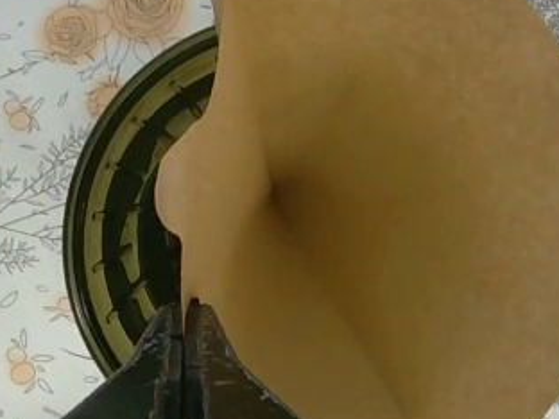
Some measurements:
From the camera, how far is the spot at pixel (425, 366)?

About 16.3 centimetres

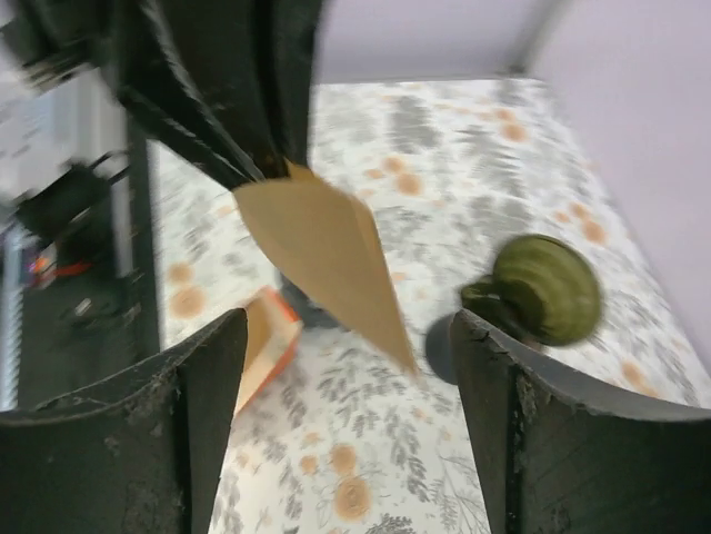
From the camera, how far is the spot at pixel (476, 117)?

About 74.9 centimetres

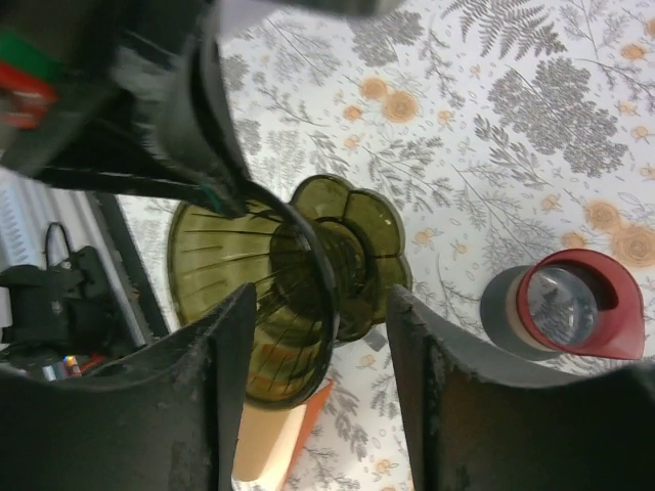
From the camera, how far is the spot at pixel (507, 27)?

About 45.9 centimetres

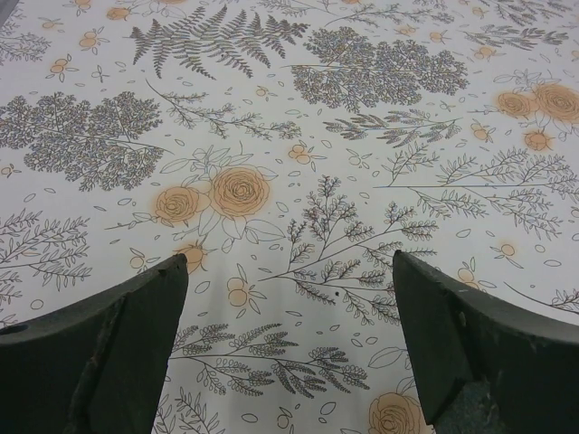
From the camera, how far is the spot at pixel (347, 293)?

About 20.7 centimetres

